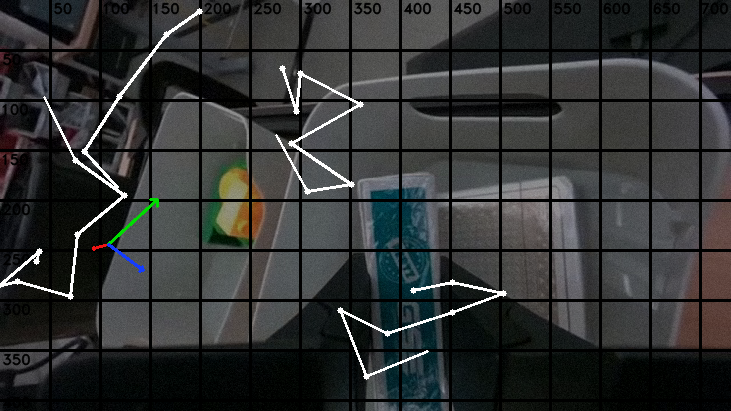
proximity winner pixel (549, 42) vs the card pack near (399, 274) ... card pack near (399, 274)
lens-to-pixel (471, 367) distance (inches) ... 3
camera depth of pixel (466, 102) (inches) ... 6
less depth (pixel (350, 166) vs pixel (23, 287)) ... pixel (350, 166)
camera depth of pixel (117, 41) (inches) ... 143
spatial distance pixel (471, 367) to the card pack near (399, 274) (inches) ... 1
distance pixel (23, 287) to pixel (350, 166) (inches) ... 10
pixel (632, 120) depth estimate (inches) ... 4
